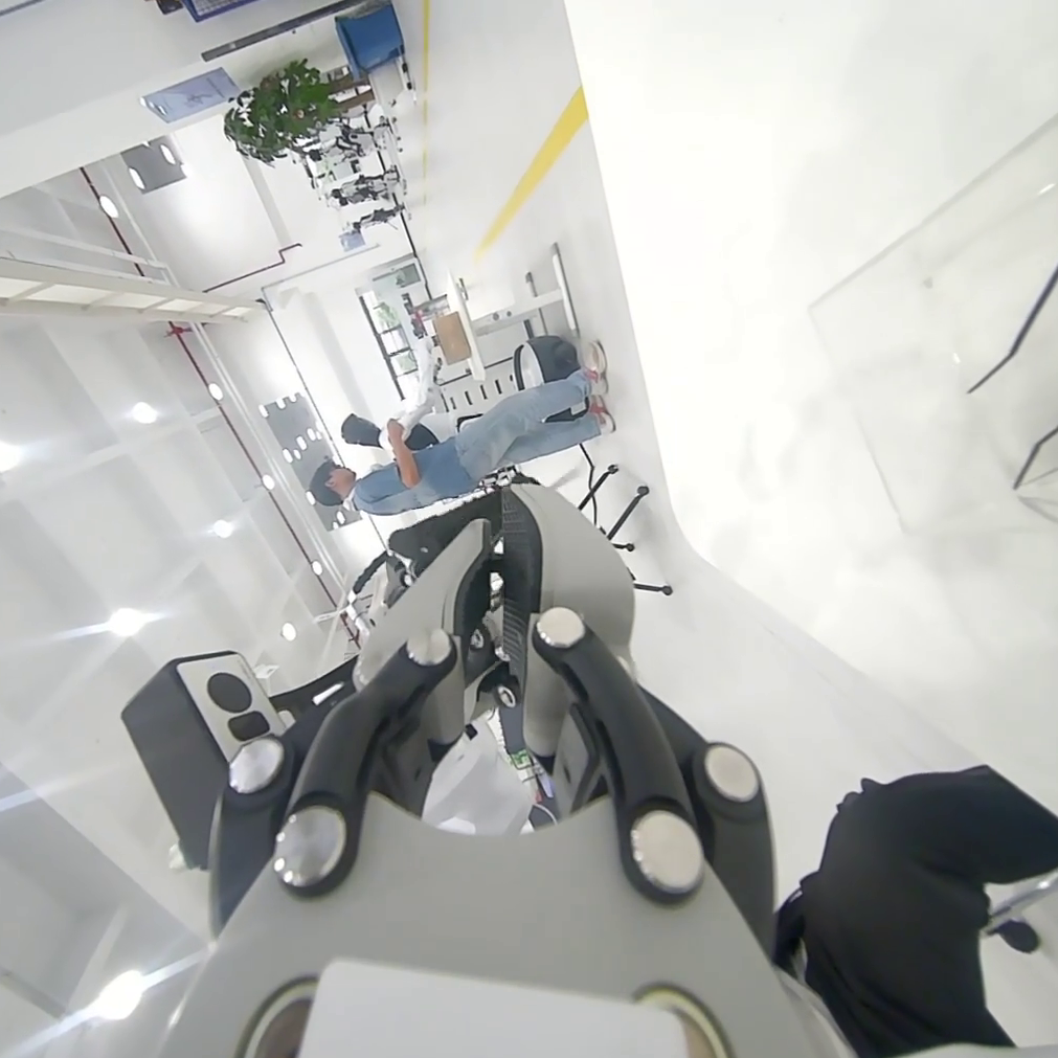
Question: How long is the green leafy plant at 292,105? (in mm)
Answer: About 1073 mm, I think.

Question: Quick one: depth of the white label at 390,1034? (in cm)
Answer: About 4.4 cm from the camera.

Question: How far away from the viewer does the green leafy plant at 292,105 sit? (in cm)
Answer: 432.2 cm or so.

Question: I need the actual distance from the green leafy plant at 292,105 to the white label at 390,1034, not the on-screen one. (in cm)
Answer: It's about 605.7 cm.

